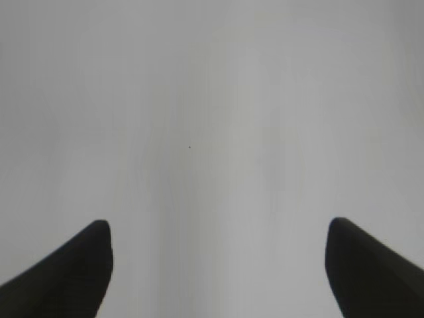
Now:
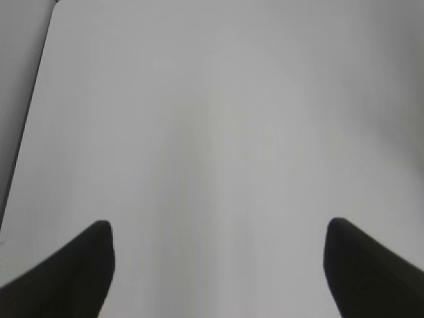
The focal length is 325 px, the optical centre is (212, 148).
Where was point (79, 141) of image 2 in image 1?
[12, 134]
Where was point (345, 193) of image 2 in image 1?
[377, 208]
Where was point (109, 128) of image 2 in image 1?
[50, 114]
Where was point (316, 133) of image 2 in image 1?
[343, 117]
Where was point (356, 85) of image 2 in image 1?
[412, 33]
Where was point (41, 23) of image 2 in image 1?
out of view
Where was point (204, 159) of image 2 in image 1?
[183, 160]
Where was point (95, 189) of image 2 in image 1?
[44, 202]
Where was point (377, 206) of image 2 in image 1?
[419, 226]
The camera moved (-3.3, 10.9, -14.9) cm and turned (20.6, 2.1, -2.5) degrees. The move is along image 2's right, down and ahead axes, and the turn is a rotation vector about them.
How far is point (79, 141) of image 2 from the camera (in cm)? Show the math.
Match in image 1: (12, 134)
Lens distortion: small
Corrected for the turn = (12, 134) rotated by (-20.6, -2.1, 2.5) degrees = (-17, 246)
Shift in y = 246 - 141 = 105 px
Pixels from centre = 246 - 148 = 98 px
Depth = (focal length · move down - pixels from centre · move ahead) / shift = (325 · 10.9 - 98 · (-14.9)) / 105 = (3542.5 - (-1460.2)) / 105 = 5002.7 / 105 = 47.6 cm
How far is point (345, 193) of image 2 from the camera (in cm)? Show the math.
Match in image 1: (377, 208)
Lens distortion: small
Corrected for the turn = (377, 208) rotated by (-20.6, -2.1, 2.5) degrees = (380, 350)
Shift in y = 350 - 193 = 157 px
Pixels from centre = 350 - 148 = 202 px
Depth = (focal length · move down - pixels from centre · move ahead) / shift = (325 · 10.9 - 202 · (-14.9)) / 157 = (3542.5 - (-3009.8)) / 157 = 6552.3 / 157 = 41.7 cm
